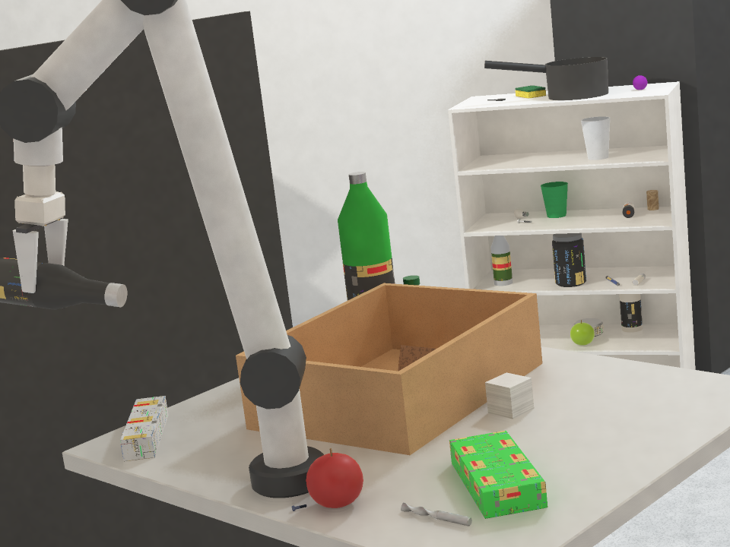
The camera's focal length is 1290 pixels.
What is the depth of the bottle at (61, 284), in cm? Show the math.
Physical size ≈ 5.5 cm
Edges: (59, 308), (64, 266)
Size in pixels = √((64 - 59)² + (308 - 266)²) = 42 px
Distance = focal length × physical size / size in pixels = 1290 × 5.5 / 42 = 168.9 cm
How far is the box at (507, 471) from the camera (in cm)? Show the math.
Physical size ≈ 9.9 cm
Edges: (461, 480), (534, 467)
Size in pixels = √((534 - 461)² + (480 - 467)²) = 74 px
Distance = focal length × physical size / size in pixels = 1290 × 9.9 / 74 = 172.6 cm
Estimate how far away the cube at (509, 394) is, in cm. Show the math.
Physical size ≈ 6.7 cm
Edges: (487, 397), (532, 393)
Size in pixels = √((532 - 487)² + (397 - 393)²) = 45 px
Distance = focal length × physical size / size in pixels = 1290 × 6.7 / 45 = 192.1 cm
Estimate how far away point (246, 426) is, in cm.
198.0
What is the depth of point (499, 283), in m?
3.780
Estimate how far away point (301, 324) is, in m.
2.071
